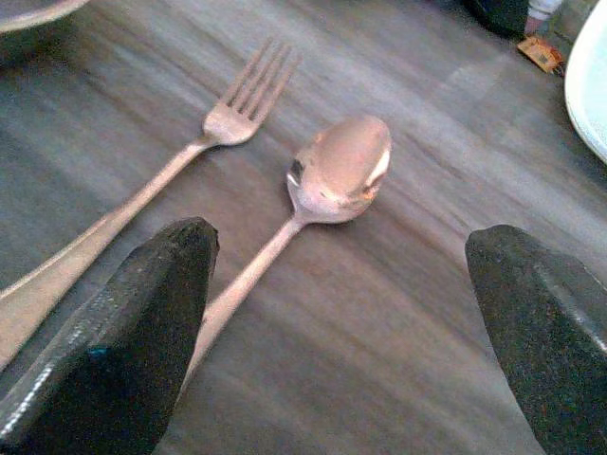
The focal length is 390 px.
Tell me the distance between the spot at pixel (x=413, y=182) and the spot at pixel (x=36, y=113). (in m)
0.183
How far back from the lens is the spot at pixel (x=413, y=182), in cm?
21.7
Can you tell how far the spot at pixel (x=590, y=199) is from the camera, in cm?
28.6
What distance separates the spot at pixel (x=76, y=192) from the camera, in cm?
13.8
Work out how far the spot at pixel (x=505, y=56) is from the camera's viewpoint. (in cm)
42.5
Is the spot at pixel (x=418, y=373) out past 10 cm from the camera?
Yes
